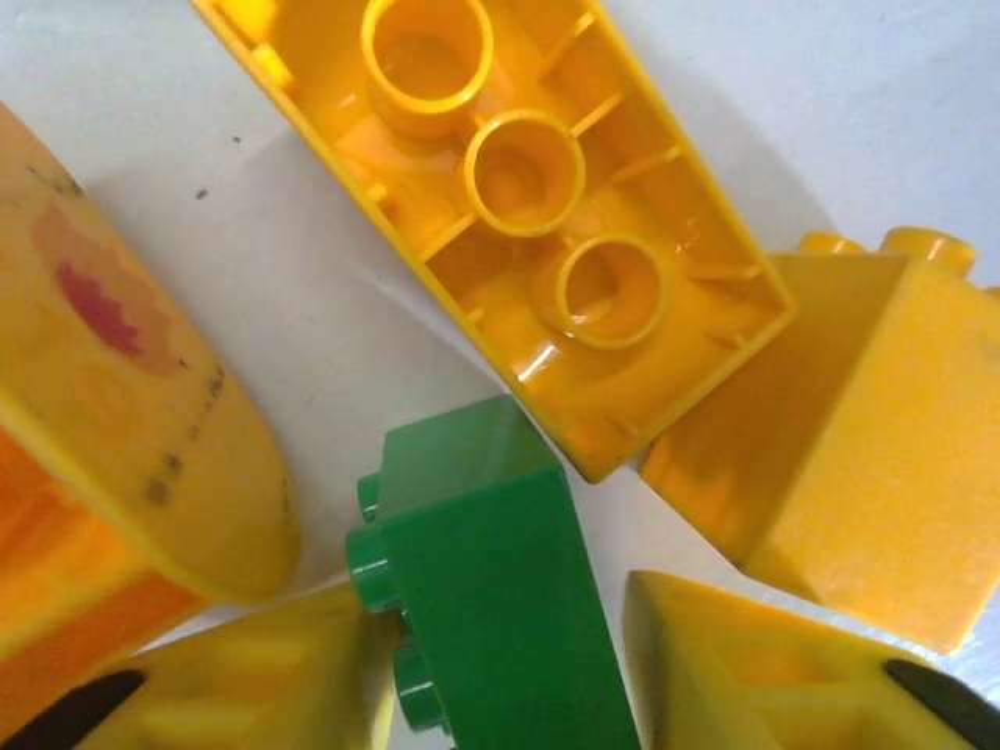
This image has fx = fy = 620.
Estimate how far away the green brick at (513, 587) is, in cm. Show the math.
True size ≈ 2.0 cm
Edge pixels: (404, 617), (589, 567)
Size in the image = √((589 − 404)² + (617 − 567)²) = 192 px
Distance = focal length × true size / size in the image = 620 × 2.0 / 192 = 6.5 cm
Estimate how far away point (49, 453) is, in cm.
4.4
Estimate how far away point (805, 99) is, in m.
0.088
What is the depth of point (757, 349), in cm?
7.1
